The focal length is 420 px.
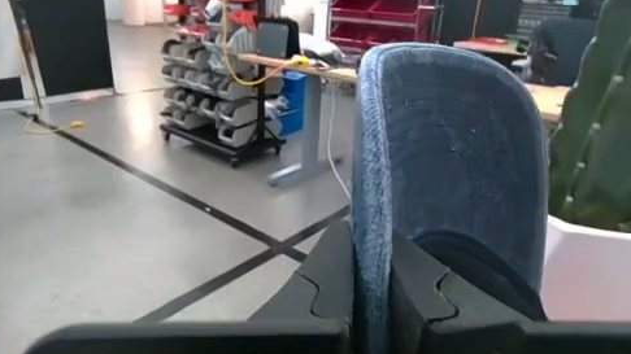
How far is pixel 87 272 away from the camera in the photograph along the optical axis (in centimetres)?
186.3

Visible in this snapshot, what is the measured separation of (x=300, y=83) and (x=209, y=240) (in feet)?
5.99

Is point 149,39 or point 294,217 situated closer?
point 294,217

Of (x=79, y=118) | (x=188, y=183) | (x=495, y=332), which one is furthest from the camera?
(x=79, y=118)

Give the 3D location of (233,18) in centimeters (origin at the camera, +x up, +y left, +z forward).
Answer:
(101.1, 52.6, 266.8)

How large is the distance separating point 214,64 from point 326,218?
50.49 inches

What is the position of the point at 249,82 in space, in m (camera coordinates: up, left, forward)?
(0.628, 0.434, 2.781)

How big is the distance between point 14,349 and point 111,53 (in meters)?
3.90

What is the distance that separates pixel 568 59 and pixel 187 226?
9.505ft

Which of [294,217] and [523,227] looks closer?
[523,227]

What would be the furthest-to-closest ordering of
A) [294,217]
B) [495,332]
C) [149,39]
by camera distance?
[149,39], [294,217], [495,332]

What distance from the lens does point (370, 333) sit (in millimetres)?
80

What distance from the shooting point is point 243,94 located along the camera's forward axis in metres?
2.90

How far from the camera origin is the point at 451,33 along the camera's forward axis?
4634 mm

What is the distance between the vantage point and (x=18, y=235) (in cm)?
209.9

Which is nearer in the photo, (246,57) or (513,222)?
(513,222)

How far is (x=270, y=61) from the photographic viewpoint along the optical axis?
95.17 inches

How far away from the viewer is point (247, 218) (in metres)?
2.38

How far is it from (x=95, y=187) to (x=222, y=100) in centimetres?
99.0

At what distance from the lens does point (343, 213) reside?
2507 millimetres

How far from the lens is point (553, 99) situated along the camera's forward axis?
70.23 inches

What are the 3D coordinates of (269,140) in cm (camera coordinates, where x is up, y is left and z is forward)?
(28.0, 35.4, 323.8)

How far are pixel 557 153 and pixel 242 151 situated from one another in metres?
2.85
